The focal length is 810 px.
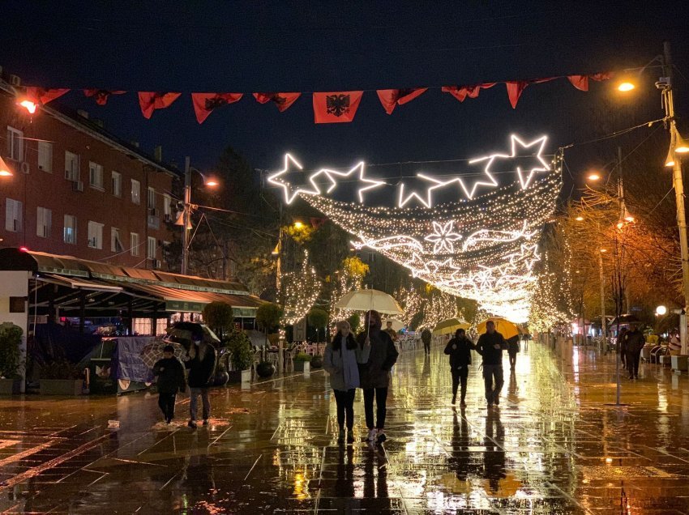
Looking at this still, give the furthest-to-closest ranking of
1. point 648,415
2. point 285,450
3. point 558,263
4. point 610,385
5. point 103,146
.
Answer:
1. point 558,263
2. point 103,146
3. point 610,385
4. point 648,415
5. point 285,450

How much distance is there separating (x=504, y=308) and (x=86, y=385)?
184ft

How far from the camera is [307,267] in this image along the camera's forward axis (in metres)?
57.2

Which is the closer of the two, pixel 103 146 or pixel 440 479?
pixel 440 479

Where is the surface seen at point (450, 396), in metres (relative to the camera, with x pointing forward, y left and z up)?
(19.14, -2.51, -3.30)

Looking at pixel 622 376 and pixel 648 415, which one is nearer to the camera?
pixel 648 415

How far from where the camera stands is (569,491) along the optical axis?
25.9ft

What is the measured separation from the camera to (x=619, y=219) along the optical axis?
28500mm

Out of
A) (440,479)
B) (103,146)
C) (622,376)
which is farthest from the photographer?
(103,146)

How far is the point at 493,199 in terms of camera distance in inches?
1051

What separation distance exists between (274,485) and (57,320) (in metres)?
22.0

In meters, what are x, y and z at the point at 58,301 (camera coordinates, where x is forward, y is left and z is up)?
(25.47, 9.03, -1.40)

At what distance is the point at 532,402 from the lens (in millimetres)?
17328

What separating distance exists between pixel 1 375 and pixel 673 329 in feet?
139

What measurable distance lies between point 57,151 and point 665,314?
34206mm

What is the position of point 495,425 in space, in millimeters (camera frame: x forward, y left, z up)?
(13320, -2498, -2779)

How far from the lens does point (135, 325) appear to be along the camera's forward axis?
121ft

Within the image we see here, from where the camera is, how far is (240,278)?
197ft

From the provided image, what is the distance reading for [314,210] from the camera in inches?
2694

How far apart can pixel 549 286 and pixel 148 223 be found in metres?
35.9

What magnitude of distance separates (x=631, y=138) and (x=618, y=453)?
94.4 ft

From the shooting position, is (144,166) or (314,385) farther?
(144,166)

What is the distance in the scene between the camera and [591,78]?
17.8 metres
